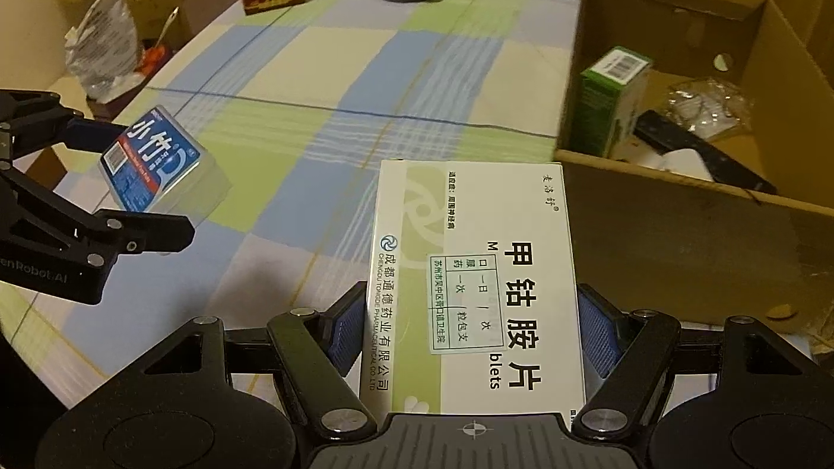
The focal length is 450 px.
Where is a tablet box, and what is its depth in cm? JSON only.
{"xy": [475, 284], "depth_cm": 12.9}
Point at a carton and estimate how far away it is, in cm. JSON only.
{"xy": [789, 130], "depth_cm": 32.6}
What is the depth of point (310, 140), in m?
0.41
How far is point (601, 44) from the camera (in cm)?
49.2
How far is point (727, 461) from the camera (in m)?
0.04
